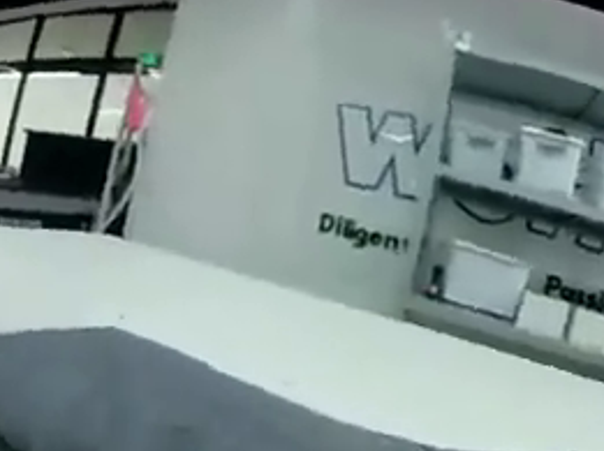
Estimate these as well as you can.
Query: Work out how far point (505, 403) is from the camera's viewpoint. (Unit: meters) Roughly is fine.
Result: 0.53 meters.
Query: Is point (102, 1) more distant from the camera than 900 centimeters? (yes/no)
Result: No.
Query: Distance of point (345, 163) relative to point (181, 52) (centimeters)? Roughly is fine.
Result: 124 centimeters.
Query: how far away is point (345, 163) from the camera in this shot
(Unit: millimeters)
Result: 2746 millimeters.
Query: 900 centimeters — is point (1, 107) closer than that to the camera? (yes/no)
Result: Yes.
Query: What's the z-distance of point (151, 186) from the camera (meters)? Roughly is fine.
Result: 2.91 meters.
